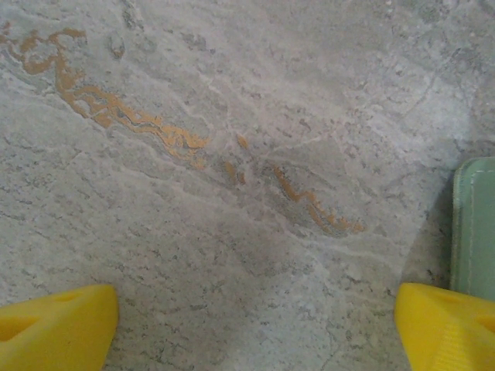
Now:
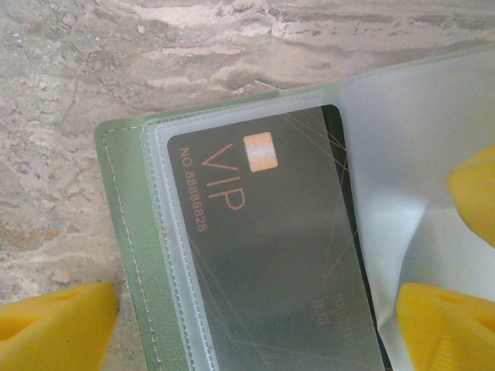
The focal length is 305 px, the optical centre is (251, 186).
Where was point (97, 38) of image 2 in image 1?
[472, 34]
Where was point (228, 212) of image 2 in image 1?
out of view
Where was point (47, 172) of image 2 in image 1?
[374, 164]
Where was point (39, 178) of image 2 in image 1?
[365, 167]
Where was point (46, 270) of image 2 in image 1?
[342, 261]
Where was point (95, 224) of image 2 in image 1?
[403, 233]
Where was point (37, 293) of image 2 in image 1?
[326, 280]
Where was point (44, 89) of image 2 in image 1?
[398, 73]
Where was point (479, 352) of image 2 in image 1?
on the gripper
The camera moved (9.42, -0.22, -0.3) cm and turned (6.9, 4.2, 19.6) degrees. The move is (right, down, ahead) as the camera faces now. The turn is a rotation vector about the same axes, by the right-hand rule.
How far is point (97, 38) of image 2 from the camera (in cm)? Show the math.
Same point in image 1: (472, 34)
Lens distortion: small
Without the rotation = (472, 34) rotated by (-6.9, -4.2, -19.6) degrees = (378, 28)
Parallax in x = 378 − 97 = 281 px
Pixels from centre = 378 − 251 = 127 px
Depth = (focal length × move right − pixels from centre × move ahead) ÷ parallax = (305 × 9.42 − 127 × (-0.3)) ÷ 281 = (2873.1 − (-38.1)) ÷ 281 = 2911.2 ÷ 281 = 10.4 cm
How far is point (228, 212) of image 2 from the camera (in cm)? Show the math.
Same point in image 1: out of view, so can't triangulate
Depth by eye ≈ 8.9 cm
